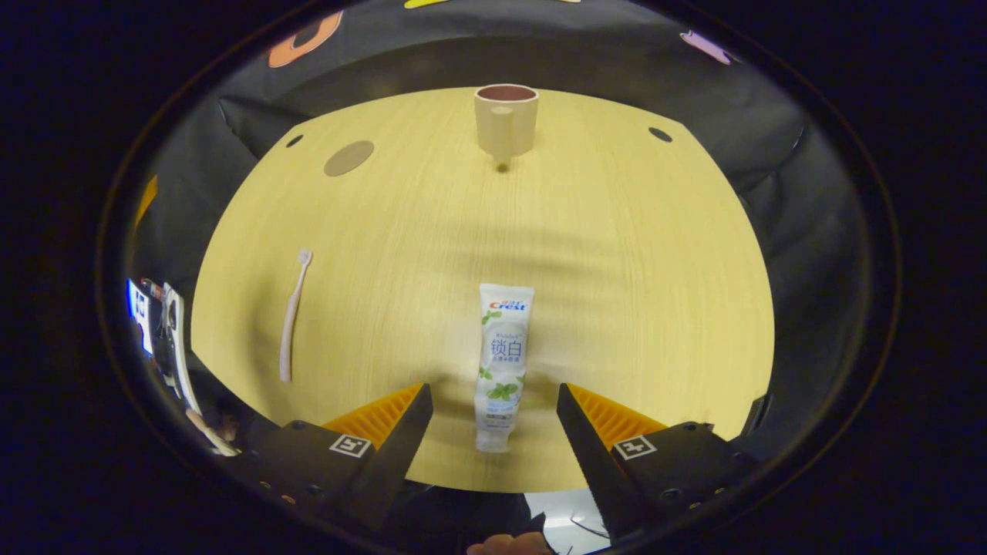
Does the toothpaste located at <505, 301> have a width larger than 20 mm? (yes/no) Yes.
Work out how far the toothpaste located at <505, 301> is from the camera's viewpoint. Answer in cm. 19.6 cm.
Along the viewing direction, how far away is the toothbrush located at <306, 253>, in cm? 23.0 cm.
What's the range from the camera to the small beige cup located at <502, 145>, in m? 0.215 m.
